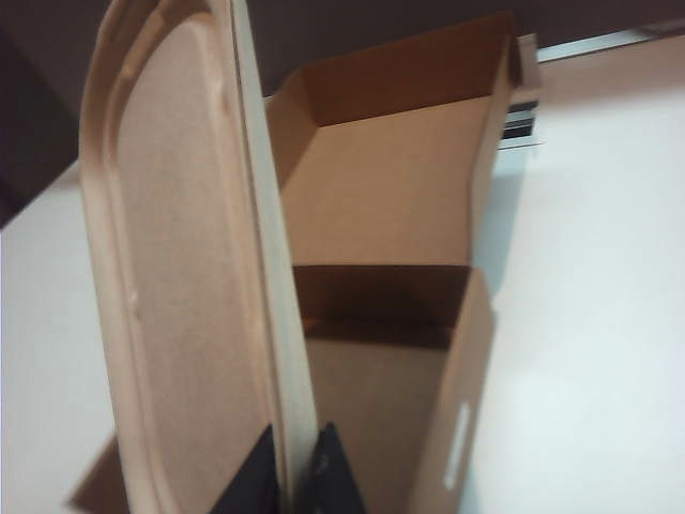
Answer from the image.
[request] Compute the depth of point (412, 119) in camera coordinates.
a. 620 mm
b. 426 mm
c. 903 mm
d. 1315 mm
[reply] b
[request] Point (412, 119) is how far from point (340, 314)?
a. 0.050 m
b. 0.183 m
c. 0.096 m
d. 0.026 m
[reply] b
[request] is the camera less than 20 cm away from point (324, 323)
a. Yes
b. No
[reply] b
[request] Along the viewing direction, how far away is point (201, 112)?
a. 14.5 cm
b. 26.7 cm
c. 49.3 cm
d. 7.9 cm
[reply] a
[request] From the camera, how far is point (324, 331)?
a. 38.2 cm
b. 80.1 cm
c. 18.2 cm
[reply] a
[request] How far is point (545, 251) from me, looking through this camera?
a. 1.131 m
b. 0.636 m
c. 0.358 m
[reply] c
